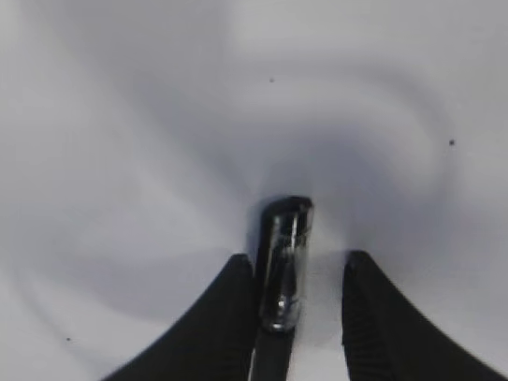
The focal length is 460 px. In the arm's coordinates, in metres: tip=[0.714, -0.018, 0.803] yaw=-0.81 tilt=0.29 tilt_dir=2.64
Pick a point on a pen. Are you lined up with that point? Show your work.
Pen: at (283, 278)
Where the gripper would land: (297, 267)
Gap right in the picture ≈ -0.002 m
Gap up in the picture ≈ 0.004 m
Picture right, in the arm's axes = (cos(yaw), sin(yaw)) = (cos(-0.81), sin(-0.81)) = (0.689, -0.724)
Picture up, in the arm's axes = (-sin(yaw), cos(yaw)) = (0.724, 0.689)
Move = gap right × picture right + gap up × picture up = -0.002 × (0.689, -0.724) + 0.004 × (0.724, 0.689) = (0.002, 0.004) m
Target = tip + move = (0.714, -0.018) + (0.002, 0.004) = (0.716, -0.014) m
Length of the move = √(0.002² + 0.004²) = 0.004 m
Lined up (within 0.02 m)? 0.004 < 0.02, so yes
